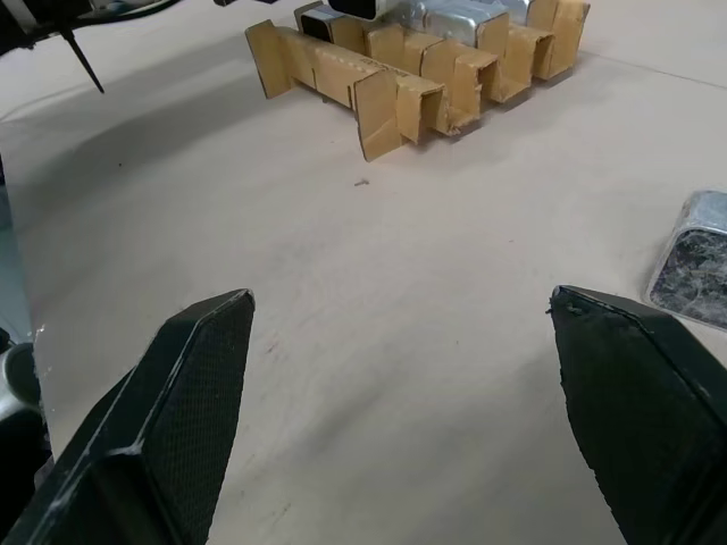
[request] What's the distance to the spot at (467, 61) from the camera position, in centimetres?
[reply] 26.5 cm.
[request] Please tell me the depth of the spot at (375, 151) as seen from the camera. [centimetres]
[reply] 26.6 cm.
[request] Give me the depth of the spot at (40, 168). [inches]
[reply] 12.8 in.
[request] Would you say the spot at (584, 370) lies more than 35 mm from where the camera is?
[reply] Yes.
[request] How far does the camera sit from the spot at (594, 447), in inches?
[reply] 3.1 in.
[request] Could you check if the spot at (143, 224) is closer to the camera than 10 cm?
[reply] No.
